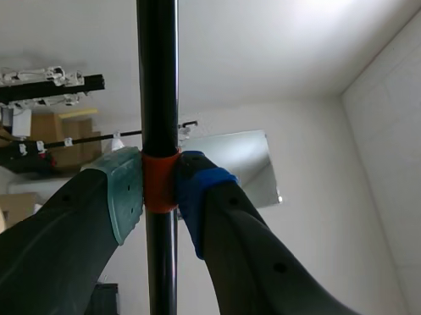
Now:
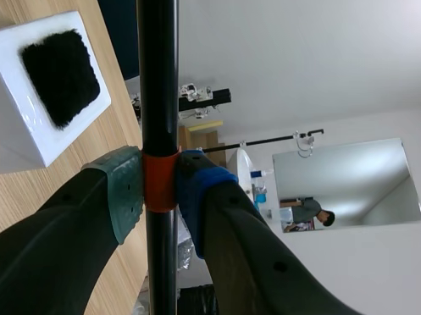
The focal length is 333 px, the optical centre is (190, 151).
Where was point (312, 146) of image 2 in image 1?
[187, 137]
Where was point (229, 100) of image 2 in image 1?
[102, 87]
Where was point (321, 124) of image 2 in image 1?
[195, 115]
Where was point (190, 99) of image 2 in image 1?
[57, 84]
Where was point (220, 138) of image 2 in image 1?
[95, 127]
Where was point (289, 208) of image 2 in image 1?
hidden
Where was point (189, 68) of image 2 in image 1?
[55, 48]
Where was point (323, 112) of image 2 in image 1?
[197, 103]
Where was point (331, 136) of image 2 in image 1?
[204, 127]
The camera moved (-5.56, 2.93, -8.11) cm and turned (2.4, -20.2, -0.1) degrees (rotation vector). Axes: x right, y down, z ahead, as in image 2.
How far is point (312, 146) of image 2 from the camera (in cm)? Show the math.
Match in image 1: (187, 137)
Lens distortion: small
Corrected for the turn = (187, 137) rotated by (-2.4, 20.2, 0.1) degrees = (309, 151)
Parallax in y = 151 − 146 = 5 px, too small to triangulate
Depth ≈ 254.8 cm
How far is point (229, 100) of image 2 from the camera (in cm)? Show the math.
Match in image 1: (102, 87)
Lens distortion: small
Corrected for the turn = (102, 87) rotated by (-2.4, 20.2, 0.1) degrees = (222, 103)
Parallax in x = 222 − 229 = -7 px, too small to triangulate
Depth ≈ 191.7 cm
